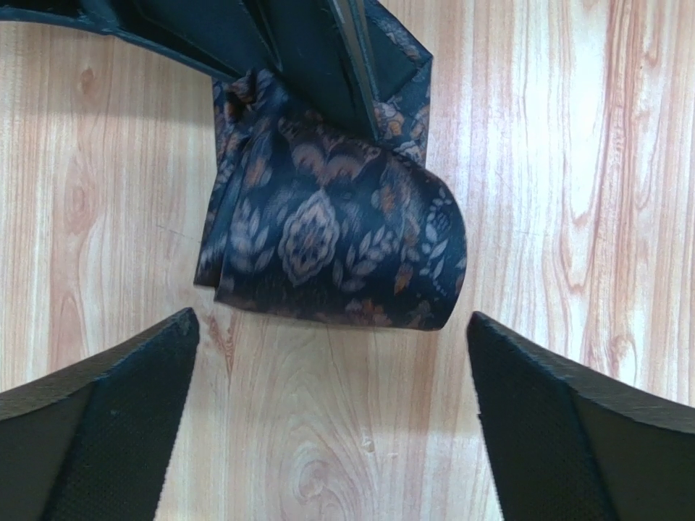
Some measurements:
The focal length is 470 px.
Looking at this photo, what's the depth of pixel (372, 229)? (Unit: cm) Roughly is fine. About 12 centimeters
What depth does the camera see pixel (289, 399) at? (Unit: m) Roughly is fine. About 0.18 meters
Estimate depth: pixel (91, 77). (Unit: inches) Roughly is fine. About 7 inches
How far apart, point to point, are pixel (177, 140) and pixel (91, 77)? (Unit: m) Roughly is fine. About 0.04 meters
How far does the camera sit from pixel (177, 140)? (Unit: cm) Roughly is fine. About 18 centimeters
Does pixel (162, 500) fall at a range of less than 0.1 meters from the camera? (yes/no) No
